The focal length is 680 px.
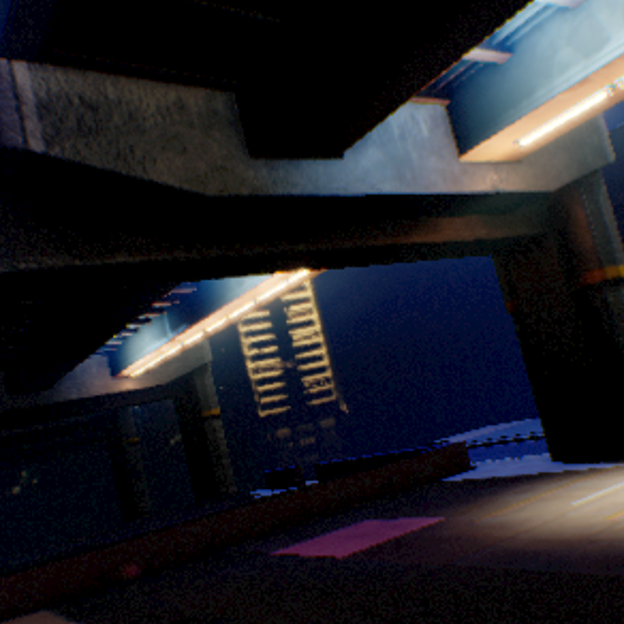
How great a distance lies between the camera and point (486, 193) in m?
15.8

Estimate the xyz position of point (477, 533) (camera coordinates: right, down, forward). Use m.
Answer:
(3.07, 4.17, 12.63)

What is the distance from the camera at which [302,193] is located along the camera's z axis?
509 inches

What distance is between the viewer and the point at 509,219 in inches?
724

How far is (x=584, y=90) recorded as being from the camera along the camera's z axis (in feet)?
44.9

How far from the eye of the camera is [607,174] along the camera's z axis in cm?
2968

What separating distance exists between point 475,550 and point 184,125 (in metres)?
8.74

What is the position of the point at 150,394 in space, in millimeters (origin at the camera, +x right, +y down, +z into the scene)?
(-9372, 4871, 38852)

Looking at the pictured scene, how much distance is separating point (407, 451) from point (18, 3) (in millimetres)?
19461

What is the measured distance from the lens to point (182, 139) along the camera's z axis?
38.8 ft

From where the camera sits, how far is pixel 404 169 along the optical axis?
14.6 metres

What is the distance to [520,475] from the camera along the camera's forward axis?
1885cm

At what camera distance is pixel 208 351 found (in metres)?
40.1

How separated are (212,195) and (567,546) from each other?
8.00 meters

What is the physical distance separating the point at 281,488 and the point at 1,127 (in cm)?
2590

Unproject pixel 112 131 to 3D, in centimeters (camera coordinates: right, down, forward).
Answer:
(-324, -286, 1113)
